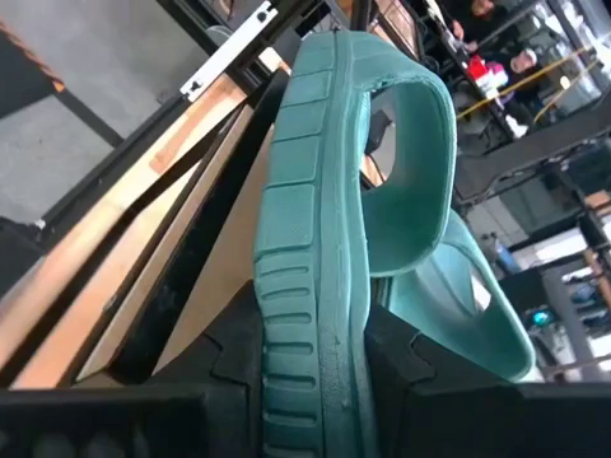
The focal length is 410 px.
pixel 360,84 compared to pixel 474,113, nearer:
pixel 360,84
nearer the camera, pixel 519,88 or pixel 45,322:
pixel 45,322
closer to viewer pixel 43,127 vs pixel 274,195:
pixel 274,195
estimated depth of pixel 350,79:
11 centimetres
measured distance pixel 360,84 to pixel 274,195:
4 centimetres
